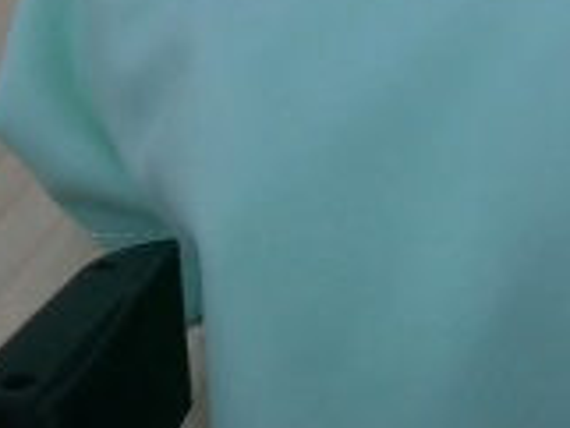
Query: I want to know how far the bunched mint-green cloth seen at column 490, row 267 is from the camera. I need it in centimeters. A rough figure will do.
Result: Roughly 6cm
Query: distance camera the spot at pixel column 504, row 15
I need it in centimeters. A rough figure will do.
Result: Roughly 7cm
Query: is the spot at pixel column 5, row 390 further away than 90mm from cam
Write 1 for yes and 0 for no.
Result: 0
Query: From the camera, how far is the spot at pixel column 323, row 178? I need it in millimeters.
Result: Roughly 61mm
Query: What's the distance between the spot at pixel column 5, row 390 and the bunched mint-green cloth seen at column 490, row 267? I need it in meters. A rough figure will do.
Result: Roughly 0.04m
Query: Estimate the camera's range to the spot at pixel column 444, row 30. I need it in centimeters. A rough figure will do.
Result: Roughly 7cm
